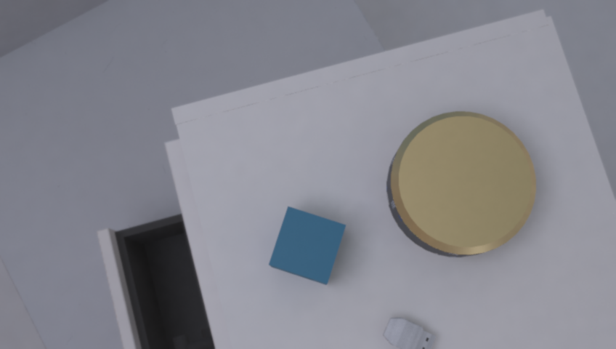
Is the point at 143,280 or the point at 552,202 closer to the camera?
the point at 552,202

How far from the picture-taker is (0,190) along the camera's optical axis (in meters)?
0.881

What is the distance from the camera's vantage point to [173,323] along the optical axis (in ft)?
2.758

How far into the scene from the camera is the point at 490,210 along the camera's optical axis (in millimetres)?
420

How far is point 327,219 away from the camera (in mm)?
419

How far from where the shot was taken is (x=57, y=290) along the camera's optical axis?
86.1cm

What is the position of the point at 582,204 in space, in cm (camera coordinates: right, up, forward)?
(17.1, -1.9, 45.6)

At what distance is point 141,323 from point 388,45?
97.0 cm

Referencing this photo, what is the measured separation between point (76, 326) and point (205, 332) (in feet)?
0.920

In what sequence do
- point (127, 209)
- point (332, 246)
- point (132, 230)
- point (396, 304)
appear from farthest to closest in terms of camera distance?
1. point (127, 209)
2. point (132, 230)
3. point (396, 304)
4. point (332, 246)

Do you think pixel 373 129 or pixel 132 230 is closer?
pixel 373 129

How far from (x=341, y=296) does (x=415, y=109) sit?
0.127 meters

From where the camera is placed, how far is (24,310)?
4.779ft

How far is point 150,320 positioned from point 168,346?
6.7 cm

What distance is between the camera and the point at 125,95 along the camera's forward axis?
0.901 metres

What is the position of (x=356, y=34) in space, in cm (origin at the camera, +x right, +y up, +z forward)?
(6.0, 17.5, 91.3)

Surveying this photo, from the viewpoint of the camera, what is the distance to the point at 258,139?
1.519ft
